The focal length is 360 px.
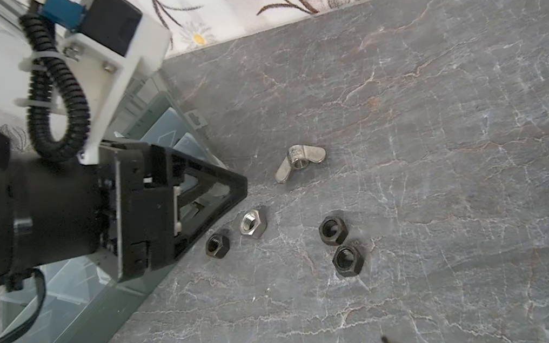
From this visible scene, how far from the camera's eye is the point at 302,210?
34.1cm

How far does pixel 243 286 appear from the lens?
0.341 m

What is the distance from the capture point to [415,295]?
25.1cm

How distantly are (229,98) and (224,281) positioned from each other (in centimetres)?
23.4

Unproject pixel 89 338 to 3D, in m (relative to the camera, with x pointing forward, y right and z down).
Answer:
(0.393, -0.182, 0.155)

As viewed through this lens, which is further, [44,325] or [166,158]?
[44,325]

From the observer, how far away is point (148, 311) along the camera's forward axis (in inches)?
15.63

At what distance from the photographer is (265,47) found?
1.642 feet

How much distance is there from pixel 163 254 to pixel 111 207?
3.7cm

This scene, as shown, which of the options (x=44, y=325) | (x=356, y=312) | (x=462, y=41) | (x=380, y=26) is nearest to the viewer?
(x=356, y=312)

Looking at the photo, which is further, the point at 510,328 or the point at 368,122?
the point at 368,122

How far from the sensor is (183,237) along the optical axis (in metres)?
0.237

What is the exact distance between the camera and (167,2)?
1.959 ft

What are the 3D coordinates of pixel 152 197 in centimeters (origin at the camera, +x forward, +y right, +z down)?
(20.7, -6.5, 1.3)

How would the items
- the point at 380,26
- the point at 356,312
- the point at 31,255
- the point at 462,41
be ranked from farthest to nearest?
1. the point at 380,26
2. the point at 462,41
3. the point at 356,312
4. the point at 31,255

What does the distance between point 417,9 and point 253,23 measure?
0.273 m

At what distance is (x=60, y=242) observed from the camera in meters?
0.203

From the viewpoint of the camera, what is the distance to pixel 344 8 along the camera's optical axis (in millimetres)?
443

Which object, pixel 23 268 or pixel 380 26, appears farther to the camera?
pixel 380 26

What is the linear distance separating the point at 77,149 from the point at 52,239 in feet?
0.143

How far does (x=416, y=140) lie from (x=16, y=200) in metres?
0.273

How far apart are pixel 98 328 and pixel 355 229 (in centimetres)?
27.7

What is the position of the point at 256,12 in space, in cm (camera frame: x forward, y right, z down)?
(55.0, -2.4, -22.5)
